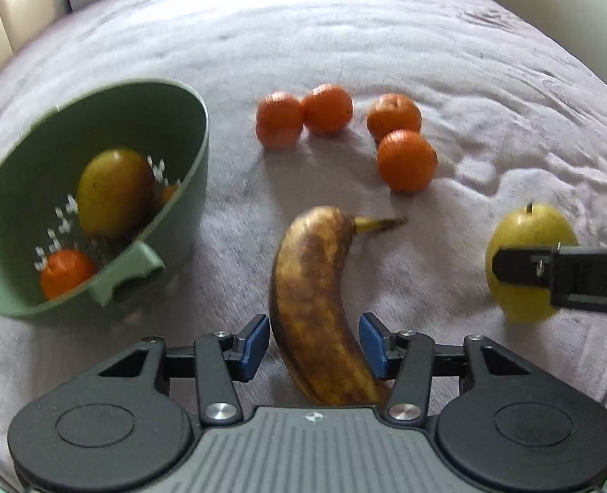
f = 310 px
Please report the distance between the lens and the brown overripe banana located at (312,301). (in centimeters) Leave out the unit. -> 13.3
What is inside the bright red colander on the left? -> The colander is green, not red, and it has some fruit inside it.
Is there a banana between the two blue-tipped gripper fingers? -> Yes, there is.
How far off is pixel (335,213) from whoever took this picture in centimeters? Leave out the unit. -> 17.2
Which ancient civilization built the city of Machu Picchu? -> The Inca civilization built Machu Picchu.
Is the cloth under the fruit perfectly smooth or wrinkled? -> The cloth is wrinkled.
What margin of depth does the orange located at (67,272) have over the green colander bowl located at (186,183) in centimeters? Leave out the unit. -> 2.3
